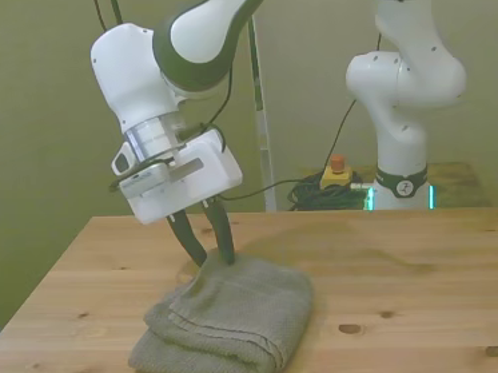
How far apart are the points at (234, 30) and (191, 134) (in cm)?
14.7
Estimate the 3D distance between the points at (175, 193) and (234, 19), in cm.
24.7
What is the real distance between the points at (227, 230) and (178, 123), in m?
0.162
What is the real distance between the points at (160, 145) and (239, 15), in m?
0.196
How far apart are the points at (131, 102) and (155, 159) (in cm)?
8.0
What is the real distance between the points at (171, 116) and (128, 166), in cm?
9.8
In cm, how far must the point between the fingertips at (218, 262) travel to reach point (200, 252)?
3.6
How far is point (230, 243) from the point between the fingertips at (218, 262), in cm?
4.3
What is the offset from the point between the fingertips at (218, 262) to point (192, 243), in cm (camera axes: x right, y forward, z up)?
-3.9, 0.4, 2.8
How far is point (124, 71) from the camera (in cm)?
68.8
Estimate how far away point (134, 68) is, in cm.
69.1
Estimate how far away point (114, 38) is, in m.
0.686
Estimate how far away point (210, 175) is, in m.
0.708
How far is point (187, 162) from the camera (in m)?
0.720
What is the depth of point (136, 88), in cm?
69.4
